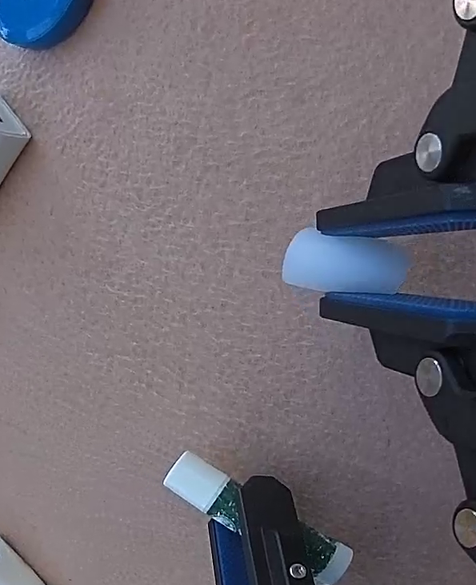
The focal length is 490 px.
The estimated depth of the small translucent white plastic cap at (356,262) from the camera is 4.6 inches.
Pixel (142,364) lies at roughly 7.3 inches from the camera.
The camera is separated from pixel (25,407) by 8.3 inches.
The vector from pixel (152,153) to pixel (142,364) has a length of 3.1 inches.
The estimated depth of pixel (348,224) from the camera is 4.0 inches.
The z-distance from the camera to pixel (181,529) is 7.6 inches.
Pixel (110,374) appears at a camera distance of 7.5 inches.
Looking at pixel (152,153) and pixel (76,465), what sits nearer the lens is pixel (152,153).
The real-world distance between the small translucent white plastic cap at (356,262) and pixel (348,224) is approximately 0.6 inches.
